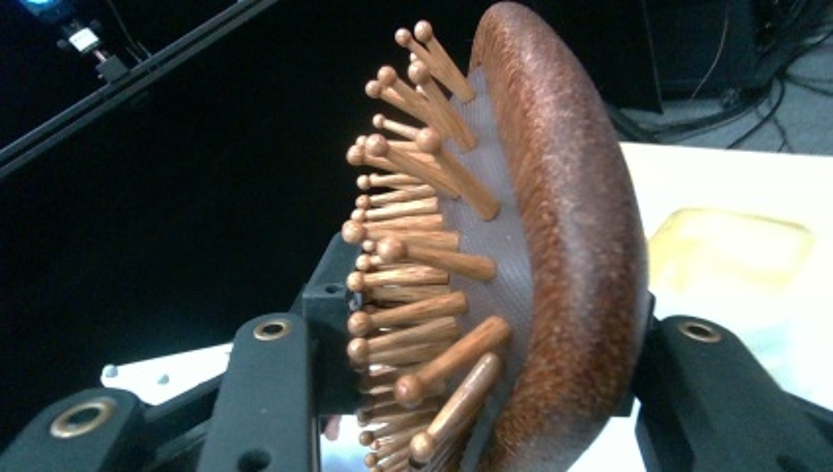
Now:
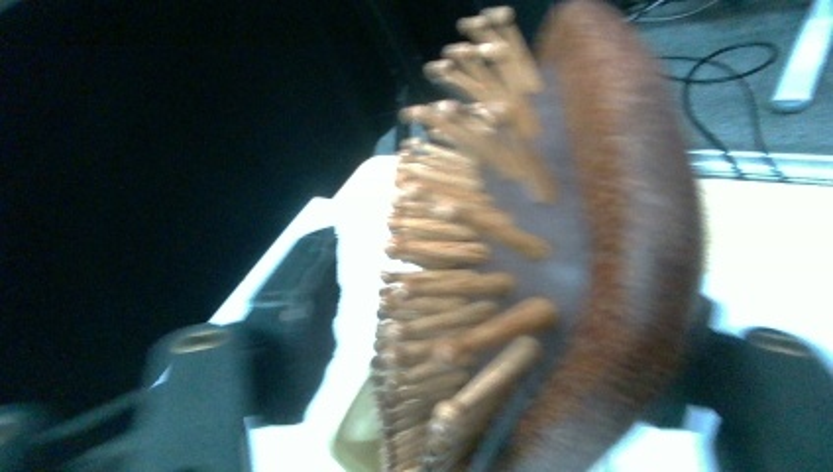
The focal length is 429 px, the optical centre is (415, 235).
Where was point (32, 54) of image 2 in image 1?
[273, 42]
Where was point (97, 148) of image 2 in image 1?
[299, 121]
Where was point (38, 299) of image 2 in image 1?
[239, 236]
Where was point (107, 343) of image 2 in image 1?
[277, 282]
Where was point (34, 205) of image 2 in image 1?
[251, 160]
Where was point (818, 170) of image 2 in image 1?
out of view
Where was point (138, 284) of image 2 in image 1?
[307, 238]
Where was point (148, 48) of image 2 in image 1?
[349, 42]
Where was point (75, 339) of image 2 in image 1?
[257, 274]
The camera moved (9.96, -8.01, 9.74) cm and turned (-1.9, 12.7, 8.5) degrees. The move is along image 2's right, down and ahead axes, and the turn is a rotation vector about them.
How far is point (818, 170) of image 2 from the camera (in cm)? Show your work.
Same point in image 1: out of view, so can't triangulate
Depth by eye ≈ 91.3 cm
